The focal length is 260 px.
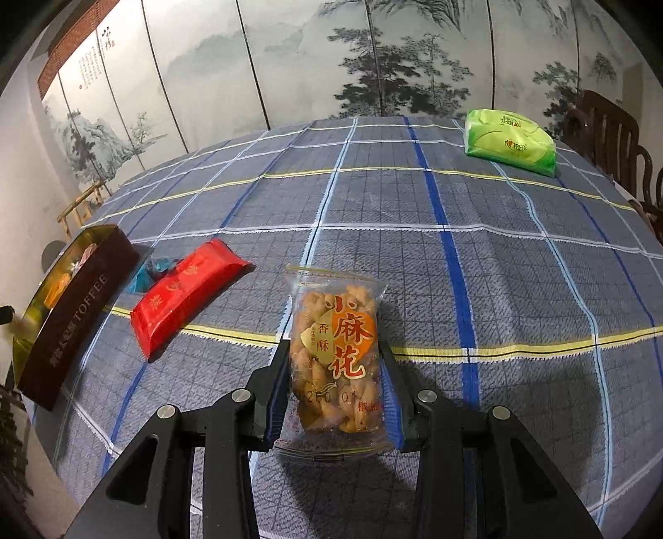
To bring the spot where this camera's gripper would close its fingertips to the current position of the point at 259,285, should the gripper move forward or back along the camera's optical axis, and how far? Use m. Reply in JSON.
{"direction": "forward", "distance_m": 0.047}

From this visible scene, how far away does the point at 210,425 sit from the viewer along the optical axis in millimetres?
61

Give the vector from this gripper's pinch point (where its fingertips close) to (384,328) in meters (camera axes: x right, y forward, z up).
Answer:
(0.028, 0.010, 0.010)

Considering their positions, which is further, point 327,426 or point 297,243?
point 297,243

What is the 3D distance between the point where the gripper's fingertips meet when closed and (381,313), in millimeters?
37

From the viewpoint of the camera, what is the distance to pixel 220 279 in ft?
0.584

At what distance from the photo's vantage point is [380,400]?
0.309 feet

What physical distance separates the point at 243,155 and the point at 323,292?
0.396 metres

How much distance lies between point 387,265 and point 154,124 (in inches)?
60.53

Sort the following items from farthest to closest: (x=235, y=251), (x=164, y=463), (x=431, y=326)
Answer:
1. (x=235, y=251)
2. (x=431, y=326)
3. (x=164, y=463)

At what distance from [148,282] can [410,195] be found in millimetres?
250

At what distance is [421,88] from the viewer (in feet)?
2.392

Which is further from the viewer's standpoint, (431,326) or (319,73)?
(319,73)

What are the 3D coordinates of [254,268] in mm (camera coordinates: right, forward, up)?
(-60, 190, 10)

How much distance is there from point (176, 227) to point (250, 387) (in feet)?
0.874

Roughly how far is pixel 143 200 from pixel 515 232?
0.579 metres

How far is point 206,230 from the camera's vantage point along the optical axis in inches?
9.63

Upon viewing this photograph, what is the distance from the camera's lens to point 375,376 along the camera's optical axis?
9.9 centimetres

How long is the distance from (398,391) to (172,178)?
559 mm

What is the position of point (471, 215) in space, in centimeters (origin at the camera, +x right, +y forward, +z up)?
(12.1, 19.4, 5.8)

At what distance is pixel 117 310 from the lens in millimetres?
188

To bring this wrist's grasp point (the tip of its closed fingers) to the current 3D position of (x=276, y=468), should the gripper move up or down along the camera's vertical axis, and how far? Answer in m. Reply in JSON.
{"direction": "down", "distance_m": 0.053}

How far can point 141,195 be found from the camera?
423 mm

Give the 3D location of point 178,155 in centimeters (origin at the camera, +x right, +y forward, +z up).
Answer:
(-84.4, 109.0, 69.1)

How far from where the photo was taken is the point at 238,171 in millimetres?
346

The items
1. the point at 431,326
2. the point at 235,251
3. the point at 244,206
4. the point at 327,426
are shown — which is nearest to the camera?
the point at 327,426

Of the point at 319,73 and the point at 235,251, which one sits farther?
the point at 319,73
